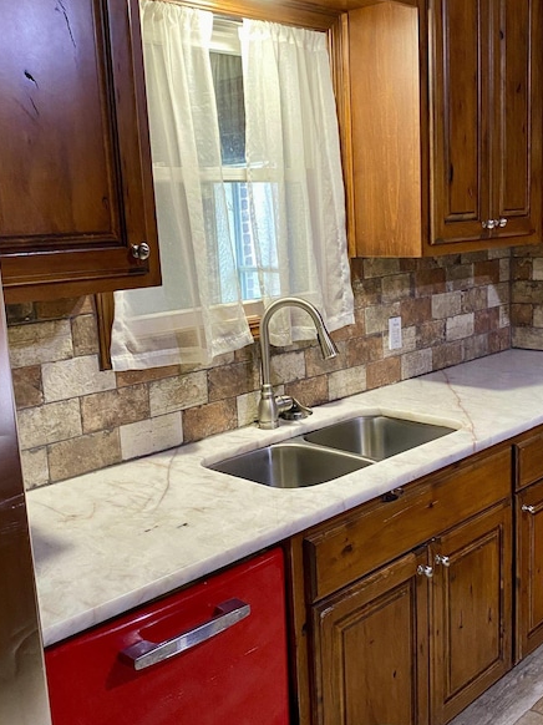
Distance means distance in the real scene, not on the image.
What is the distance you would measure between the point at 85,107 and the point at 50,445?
2.68 ft

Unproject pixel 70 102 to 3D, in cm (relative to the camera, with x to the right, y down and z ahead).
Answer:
(-38, -49, 151)

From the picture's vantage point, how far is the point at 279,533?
64.2 inches

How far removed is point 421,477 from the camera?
200 cm

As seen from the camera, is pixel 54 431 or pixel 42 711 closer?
pixel 42 711

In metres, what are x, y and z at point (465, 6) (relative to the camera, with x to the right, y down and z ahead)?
(0.61, -1.11, 2.45)

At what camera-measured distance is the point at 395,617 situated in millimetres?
1979

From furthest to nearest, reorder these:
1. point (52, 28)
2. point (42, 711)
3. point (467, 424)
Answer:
point (467, 424) > point (52, 28) > point (42, 711)

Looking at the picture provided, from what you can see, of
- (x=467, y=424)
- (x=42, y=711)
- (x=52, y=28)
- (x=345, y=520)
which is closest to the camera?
(x=42, y=711)

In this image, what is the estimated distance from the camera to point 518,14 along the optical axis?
8.81 feet

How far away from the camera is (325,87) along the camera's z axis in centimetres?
245

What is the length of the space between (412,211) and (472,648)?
4.32 ft

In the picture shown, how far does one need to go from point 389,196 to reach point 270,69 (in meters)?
0.53

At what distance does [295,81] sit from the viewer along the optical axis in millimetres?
2356

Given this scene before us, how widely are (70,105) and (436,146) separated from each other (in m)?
1.28

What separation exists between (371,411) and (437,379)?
1.58ft

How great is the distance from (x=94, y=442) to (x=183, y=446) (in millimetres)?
279

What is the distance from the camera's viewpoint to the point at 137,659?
1367mm

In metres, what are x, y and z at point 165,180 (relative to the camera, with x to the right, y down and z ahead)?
(-0.28, -0.47, 2.08)

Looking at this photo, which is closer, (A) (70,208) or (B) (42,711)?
(B) (42,711)

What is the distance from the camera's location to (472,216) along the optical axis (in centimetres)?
259

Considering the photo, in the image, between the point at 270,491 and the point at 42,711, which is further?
the point at 270,491

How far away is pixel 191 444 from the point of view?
223 centimetres
